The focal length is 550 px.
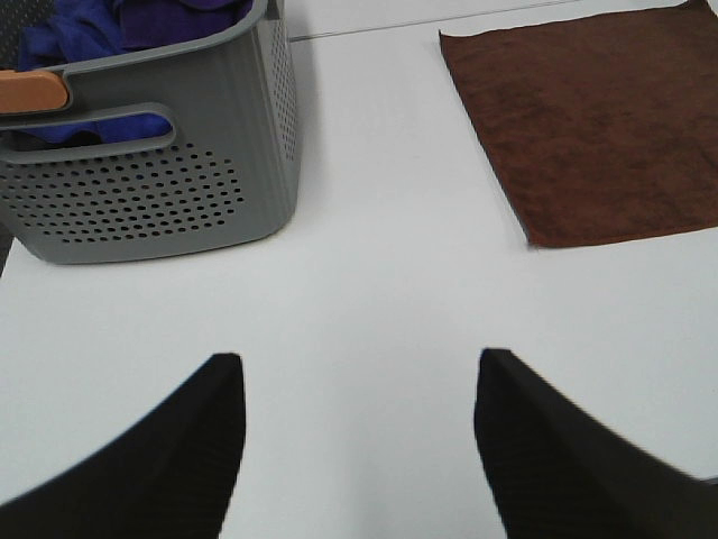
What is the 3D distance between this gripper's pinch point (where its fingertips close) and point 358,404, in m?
0.27

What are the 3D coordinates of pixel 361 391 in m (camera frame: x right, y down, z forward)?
(0.003, 0.102, 0.387)

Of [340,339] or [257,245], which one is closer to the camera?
[340,339]

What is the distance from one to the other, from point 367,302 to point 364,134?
0.682 feet

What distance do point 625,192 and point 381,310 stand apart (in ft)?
0.79

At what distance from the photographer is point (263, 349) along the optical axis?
16.31 inches

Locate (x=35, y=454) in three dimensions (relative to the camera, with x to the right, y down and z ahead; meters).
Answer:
(-0.217, 0.141, 0.376)

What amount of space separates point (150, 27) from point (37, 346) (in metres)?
0.29

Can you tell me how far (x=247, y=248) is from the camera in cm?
48.1

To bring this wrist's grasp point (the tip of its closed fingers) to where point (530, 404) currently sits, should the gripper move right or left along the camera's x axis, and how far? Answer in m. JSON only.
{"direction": "right", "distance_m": 0.029}

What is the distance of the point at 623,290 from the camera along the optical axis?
423mm

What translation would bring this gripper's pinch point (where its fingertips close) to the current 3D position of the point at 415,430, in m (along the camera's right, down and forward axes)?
(0.039, 0.090, 0.245)

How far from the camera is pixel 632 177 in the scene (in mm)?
495

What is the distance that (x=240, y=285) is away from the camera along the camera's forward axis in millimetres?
456

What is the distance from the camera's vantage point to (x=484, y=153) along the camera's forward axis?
53.5 cm

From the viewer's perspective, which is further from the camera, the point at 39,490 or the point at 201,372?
the point at 201,372

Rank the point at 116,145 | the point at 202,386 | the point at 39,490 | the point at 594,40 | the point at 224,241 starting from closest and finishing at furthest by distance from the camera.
the point at 39,490, the point at 202,386, the point at 116,145, the point at 224,241, the point at 594,40

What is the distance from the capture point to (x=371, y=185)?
519mm

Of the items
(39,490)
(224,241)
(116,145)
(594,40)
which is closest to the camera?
(39,490)

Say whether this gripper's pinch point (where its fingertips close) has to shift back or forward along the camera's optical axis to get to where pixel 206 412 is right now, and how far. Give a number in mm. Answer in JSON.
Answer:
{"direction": "back", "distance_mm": 27}

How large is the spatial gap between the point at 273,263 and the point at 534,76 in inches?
13.96

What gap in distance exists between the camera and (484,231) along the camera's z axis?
472mm

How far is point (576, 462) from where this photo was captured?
0.08 metres

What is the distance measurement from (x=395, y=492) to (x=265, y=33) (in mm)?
307

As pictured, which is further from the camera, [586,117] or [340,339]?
[586,117]

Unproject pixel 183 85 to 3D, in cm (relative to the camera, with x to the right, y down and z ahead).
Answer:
(-10.7, -9.8, 34.5)

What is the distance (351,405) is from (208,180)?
0.635 ft
